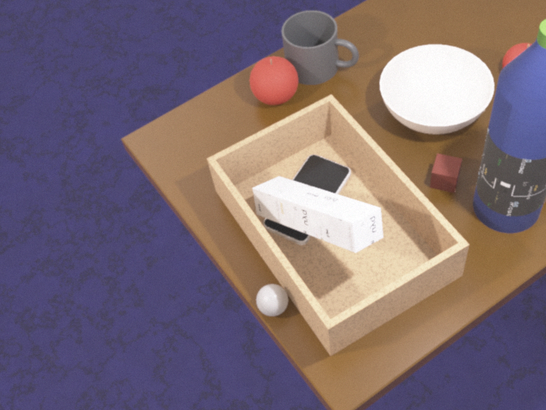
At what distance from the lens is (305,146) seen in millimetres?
1068

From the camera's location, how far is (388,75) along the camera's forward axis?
1082 mm

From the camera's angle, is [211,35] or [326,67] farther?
[211,35]

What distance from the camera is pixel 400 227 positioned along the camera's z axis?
38.44 inches

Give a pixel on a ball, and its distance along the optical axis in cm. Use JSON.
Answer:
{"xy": [272, 300], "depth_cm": 89.5}

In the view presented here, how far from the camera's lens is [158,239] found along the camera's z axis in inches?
78.40

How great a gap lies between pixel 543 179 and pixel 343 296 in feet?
0.925

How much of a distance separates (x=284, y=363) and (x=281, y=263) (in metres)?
0.921

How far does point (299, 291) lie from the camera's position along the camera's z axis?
0.864 meters

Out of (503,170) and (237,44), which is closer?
(503,170)

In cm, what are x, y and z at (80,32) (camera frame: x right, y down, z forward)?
(-66.2, -59.1, 251.7)

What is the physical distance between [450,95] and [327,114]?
0.201 m

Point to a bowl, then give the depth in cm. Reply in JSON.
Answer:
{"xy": [436, 88], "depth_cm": 110.9}

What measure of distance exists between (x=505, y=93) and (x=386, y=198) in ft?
0.865

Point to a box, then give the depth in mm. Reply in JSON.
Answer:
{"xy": [319, 213], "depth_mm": 873}

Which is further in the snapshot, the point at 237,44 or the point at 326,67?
the point at 237,44

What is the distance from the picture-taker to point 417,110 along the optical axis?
1089 mm

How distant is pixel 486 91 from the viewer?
105.0 centimetres

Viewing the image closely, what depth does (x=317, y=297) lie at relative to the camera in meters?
0.929

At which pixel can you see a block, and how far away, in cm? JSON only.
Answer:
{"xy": [446, 173], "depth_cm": 98.1}

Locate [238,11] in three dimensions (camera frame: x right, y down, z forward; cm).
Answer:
(-11.9, -66.1, 249.7)
